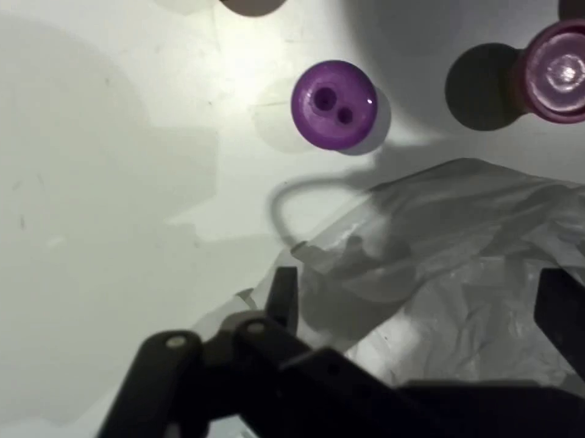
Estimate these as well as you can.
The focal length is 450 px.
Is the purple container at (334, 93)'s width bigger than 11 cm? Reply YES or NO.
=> NO.
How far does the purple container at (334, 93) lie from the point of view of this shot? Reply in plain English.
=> From the viewpoint of this photo, the purple container at (334, 93) is 22.6 cm away.
